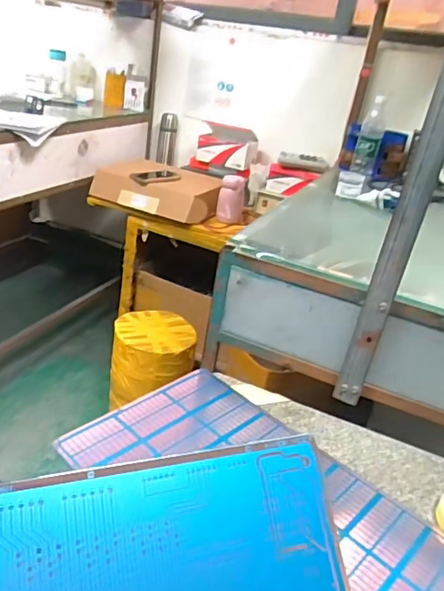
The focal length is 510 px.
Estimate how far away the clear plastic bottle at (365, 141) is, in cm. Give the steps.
Edges: (382, 95), (360, 173)
True size ≈ 23.2 cm
Apparent size = √((382 − 360)² + (173 − 95)²) = 81 px
Distance from the camera = focal length × true size ÷ apparent size = 510 × 23.2 ÷ 81 = 146.1 cm
